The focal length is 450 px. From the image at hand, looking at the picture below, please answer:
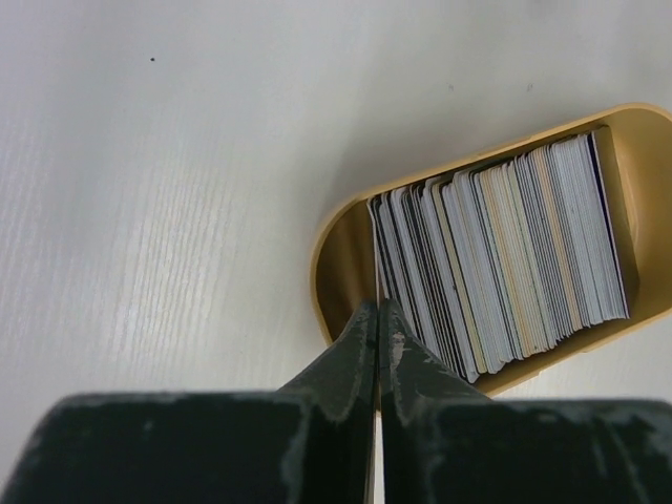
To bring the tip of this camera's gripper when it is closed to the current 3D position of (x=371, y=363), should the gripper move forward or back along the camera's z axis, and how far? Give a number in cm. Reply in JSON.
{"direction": "back", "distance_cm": 5.6}

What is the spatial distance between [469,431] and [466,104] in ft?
0.704

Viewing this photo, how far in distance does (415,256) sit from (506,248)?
40mm

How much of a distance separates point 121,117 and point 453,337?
16.8 centimetres

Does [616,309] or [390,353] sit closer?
[390,353]

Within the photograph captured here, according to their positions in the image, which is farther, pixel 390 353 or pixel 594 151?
pixel 594 151

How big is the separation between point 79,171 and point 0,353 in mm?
83

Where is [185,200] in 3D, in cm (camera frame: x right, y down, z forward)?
(-6.5, -2.3, 20.7)

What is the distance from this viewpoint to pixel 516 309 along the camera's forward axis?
190mm

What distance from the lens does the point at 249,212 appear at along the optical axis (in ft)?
0.694

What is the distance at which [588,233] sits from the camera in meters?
0.189

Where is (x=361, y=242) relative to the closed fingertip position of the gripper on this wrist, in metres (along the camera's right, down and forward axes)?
(-0.004, -0.023, 0.036)

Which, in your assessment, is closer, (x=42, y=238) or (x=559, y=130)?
(x=559, y=130)

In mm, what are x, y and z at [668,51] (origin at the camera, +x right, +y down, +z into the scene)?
(184, -111, 231)

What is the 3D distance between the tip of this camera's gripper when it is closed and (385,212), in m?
0.048

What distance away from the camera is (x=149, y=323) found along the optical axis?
21.1 centimetres

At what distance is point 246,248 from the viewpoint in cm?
21.3

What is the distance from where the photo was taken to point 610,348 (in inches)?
9.64

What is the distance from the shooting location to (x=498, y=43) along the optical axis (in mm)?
219

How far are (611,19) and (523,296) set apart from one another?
161mm

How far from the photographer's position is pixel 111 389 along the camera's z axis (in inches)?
8.34

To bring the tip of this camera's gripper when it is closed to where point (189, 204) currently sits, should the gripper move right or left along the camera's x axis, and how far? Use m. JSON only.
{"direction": "left", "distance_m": 0.078}

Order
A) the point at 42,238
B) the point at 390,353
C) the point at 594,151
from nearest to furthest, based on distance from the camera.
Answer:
the point at 390,353
the point at 594,151
the point at 42,238

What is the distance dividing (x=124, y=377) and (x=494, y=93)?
0.720 feet

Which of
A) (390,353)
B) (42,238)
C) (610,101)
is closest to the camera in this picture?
(390,353)

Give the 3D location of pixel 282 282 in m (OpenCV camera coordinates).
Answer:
(-0.024, 0.014, 0.217)

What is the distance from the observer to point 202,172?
207mm
